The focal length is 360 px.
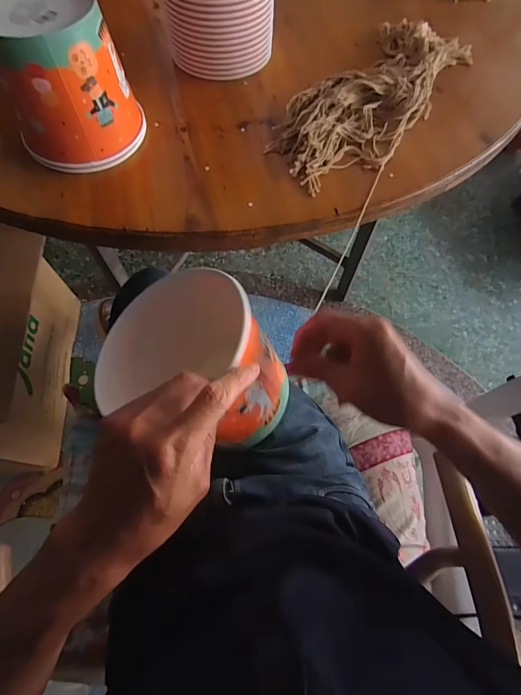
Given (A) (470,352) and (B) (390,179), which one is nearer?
(B) (390,179)

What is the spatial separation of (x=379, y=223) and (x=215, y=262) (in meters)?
0.659

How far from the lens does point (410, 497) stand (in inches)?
22.44

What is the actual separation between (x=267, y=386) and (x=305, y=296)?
98.3 centimetres

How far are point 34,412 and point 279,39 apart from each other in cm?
100.3

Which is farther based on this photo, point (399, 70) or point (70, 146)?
point (399, 70)

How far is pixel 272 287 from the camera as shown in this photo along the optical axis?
130.7 centimetres

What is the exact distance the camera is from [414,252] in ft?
4.485

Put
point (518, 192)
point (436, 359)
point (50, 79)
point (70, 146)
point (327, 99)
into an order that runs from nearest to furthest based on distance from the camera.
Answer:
1. point (50, 79)
2. point (70, 146)
3. point (327, 99)
4. point (436, 359)
5. point (518, 192)

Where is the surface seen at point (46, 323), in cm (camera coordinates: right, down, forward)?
(-63.0, -7.2, 105.2)

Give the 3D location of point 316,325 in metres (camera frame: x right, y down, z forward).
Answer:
(0.047, -0.018, 0.300)

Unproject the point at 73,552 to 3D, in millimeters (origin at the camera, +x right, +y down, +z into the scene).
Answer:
(-122, 134, 233)

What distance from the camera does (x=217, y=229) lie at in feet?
1.454

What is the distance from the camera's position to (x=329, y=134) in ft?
1.593

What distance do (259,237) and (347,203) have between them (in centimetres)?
12.4

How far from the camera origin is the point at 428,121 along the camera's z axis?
0.526 m

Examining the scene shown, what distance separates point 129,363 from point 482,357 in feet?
4.053

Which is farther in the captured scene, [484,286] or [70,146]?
[484,286]

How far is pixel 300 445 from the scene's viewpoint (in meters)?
0.451

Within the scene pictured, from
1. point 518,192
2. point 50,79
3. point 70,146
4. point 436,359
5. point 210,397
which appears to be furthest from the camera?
point 518,192

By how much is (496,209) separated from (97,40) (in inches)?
62.68

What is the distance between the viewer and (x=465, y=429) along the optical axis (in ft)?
0.900

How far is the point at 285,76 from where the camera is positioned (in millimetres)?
562
